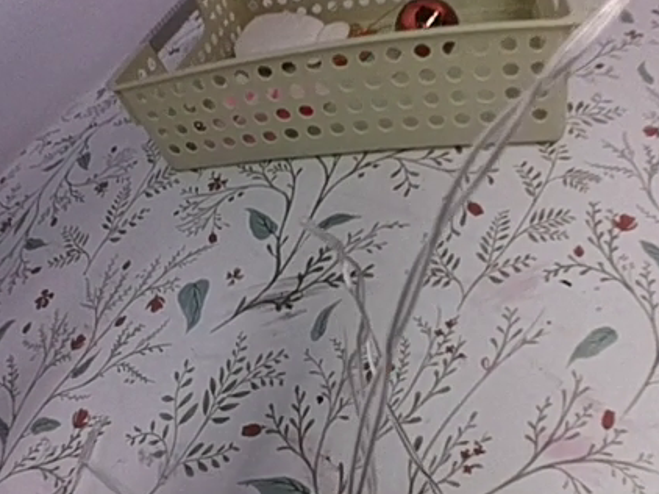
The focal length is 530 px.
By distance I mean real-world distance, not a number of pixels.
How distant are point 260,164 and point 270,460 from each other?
0.201 metres

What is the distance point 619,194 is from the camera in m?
0.252

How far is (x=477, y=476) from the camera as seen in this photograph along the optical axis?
0.184 metres

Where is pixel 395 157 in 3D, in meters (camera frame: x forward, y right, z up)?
(0.318, 0.040, 0.054)

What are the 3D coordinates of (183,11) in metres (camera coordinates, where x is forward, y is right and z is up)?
(0.388, -0.118, 0.188)

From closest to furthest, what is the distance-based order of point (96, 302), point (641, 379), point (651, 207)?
point (641, 379) → point (651, 207) → point (96, 302)

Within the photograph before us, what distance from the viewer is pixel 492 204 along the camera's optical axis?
0.894 feet

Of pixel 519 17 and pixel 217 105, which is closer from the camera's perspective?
pixel 217 105

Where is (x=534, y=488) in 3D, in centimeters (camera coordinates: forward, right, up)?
(17.4, 7.6, -9.0)

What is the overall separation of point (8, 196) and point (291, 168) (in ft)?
0.983

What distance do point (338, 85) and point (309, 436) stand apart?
18.4 centimetres

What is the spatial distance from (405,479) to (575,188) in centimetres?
17.5

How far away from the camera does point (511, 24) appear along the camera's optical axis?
23.2 centimetres

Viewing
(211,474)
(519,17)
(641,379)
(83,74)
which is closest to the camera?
(641,379)

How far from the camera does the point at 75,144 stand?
46.3 cm

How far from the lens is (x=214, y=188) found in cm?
34.7

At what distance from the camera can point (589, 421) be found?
184 millimetres

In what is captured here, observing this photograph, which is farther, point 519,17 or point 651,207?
point 519,17

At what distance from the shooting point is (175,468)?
0.722 ft

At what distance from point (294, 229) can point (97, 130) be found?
0.279 metres

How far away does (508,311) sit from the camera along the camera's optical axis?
227 mm

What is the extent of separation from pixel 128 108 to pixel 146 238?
8.7 cm

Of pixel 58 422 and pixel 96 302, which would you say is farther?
pixel 96 302
